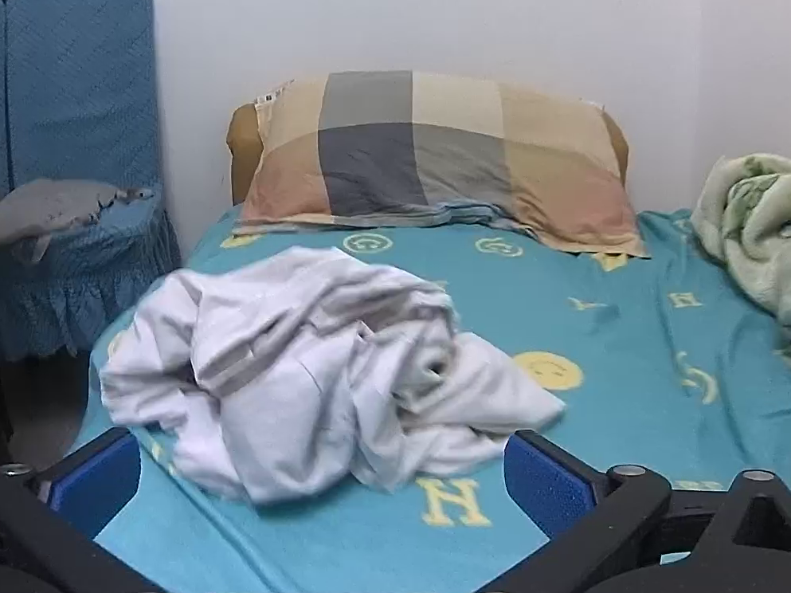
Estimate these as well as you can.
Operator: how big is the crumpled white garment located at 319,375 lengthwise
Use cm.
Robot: approximately 32.4 cm
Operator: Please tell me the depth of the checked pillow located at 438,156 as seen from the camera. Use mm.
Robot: approximately 1016 mm
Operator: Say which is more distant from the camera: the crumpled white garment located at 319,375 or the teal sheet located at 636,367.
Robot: the teal sheet
